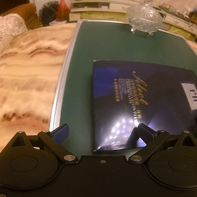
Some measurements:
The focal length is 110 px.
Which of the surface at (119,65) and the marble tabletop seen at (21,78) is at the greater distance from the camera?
I think the marble tabletop seen at (21,78).

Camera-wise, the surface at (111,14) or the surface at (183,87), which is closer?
Going with the surface at (183,87).

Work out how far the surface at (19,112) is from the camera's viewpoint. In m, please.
0.214 m or so.

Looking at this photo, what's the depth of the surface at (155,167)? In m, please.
0.048 m from the camera.

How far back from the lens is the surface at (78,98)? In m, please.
Roughly 0.224 m from the viewpoint.

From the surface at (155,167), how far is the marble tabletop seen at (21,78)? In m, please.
Straight line: 0.340 m.

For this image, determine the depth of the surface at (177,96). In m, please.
It's about 0.176 m away.

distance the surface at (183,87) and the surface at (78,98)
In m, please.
approx 0.221 m

